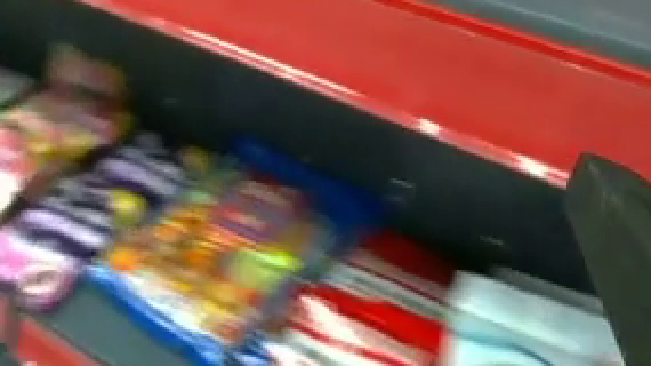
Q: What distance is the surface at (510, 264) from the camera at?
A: 28.4 in
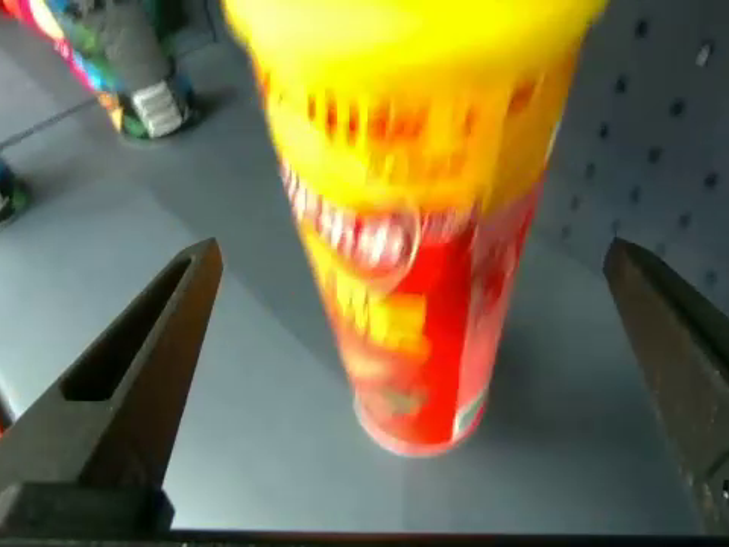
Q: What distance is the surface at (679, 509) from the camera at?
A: 8.6 in
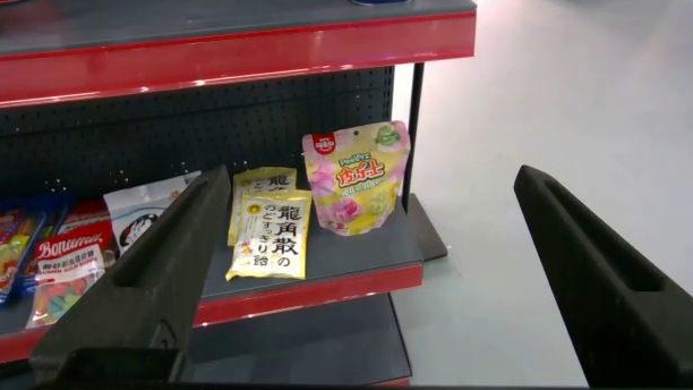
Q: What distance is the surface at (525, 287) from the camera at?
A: 48.4 in
